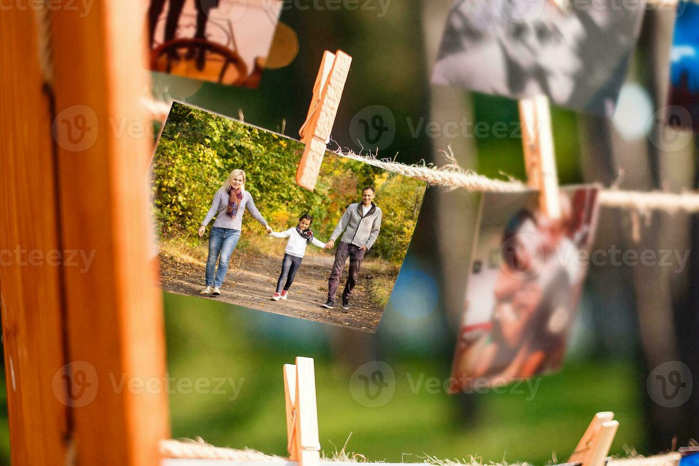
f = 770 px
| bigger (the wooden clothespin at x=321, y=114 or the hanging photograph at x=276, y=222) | The hanging photograph |
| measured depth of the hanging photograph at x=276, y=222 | 41 cm |
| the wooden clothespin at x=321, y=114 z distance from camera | 39 cm |
